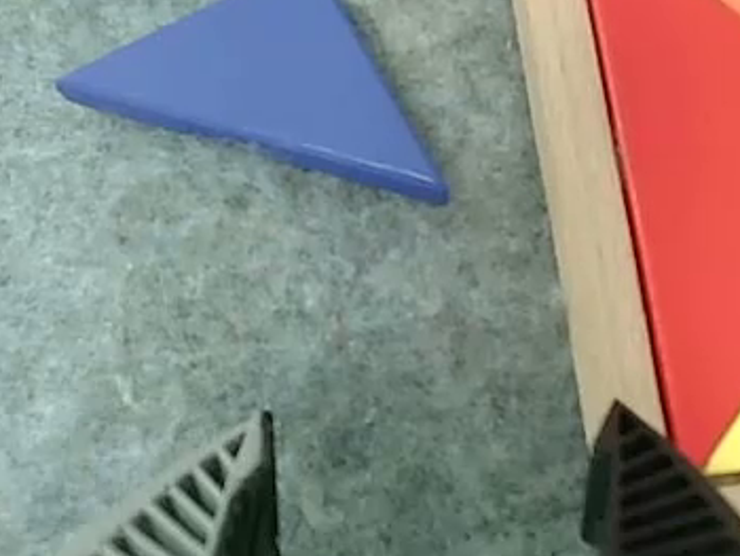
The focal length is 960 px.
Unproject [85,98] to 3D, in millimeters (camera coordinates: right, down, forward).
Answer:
(-38, -24, 130)

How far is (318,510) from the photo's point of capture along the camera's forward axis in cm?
12.6

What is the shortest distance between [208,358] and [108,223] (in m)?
0.023

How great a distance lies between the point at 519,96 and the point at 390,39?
0.020 metres

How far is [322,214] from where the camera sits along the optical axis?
13.0 centimetres

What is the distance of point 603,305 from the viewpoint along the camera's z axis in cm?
12.7

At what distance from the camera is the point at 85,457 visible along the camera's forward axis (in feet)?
0.420

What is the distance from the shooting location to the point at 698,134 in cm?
13.4

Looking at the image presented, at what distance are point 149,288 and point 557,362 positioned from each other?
56 millimetres

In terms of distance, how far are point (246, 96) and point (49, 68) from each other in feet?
0.101

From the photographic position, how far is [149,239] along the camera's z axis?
12.9 cm

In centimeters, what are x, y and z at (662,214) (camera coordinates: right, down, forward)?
(4.0, -0.9, 13.2)

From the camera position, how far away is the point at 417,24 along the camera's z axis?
0.137 m

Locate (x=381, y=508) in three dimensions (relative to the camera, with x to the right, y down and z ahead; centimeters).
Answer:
(0.2, 3.1, 12.7)

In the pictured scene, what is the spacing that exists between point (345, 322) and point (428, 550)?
0.105 ft

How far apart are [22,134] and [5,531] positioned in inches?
2.10

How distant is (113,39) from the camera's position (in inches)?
5.46

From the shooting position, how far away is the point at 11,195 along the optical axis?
130 millimetres
